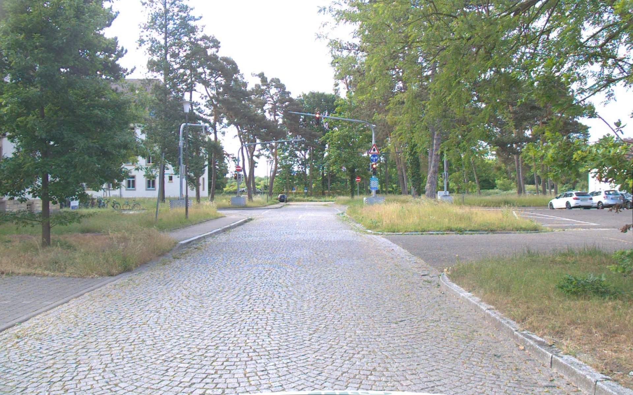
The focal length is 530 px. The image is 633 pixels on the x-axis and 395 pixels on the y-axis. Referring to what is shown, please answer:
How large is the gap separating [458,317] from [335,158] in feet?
209

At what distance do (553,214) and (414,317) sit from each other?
975 inches

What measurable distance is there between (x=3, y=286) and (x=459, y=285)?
7858mm

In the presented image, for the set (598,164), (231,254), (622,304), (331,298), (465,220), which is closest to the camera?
(598,164)

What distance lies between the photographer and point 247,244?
632 inches

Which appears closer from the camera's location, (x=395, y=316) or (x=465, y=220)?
(x=395, y=316)

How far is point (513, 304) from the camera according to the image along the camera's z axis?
21.9 feet

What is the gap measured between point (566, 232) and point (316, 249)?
408 inches

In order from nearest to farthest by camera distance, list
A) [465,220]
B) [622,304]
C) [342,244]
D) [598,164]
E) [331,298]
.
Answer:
[598,164] → [622,304] → [331,298] → [342,244] → [465,220]

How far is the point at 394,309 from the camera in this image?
277 inches

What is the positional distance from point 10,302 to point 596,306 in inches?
318

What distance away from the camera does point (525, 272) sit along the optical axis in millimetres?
8042

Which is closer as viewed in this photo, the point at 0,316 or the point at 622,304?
the point at 622,304

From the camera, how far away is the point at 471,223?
20.9 m

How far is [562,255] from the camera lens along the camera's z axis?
10.5m

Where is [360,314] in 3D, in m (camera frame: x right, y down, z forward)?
(0.50, 1.47, 6.79)

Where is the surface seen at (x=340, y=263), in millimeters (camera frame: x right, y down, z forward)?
(413, 1429, 11490)

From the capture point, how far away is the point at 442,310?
714 cm

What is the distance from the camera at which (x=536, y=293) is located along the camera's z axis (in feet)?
22.3

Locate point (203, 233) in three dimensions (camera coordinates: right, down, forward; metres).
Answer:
(-4.25, 1.36, 19.17)

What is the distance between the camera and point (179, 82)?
53237 millimetres

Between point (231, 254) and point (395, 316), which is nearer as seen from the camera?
point (395, 316)

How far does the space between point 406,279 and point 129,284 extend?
496 centimetres
